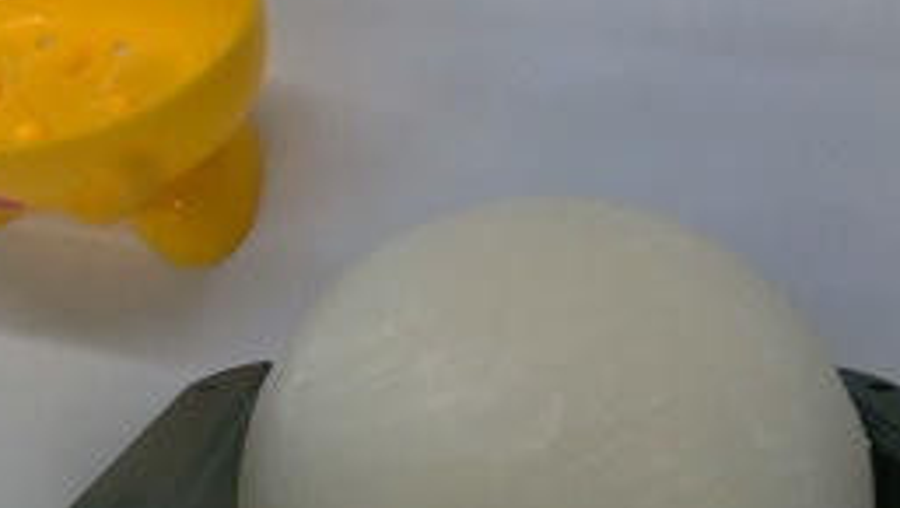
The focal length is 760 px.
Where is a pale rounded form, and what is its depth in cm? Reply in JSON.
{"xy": [558, 471], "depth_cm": 6.8}
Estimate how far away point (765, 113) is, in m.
0.170
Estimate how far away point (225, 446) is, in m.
0.079
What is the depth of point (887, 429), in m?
0.079
